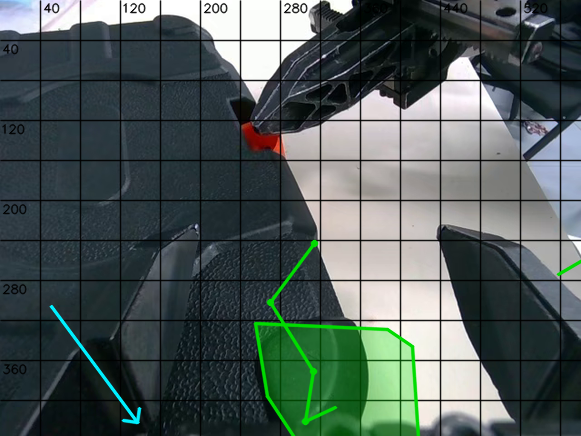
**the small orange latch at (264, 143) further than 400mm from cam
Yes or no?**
no

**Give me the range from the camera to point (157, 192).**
around 124mm

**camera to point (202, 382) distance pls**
around 89mm

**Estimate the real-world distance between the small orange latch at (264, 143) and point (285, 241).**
around 51mm

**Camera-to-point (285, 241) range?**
around 113mm

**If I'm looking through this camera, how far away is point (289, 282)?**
around 105mm

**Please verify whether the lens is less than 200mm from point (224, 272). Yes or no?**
yes

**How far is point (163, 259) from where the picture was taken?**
around 77mm

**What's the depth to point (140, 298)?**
around 65mm

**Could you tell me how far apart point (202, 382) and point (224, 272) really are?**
around 31mm

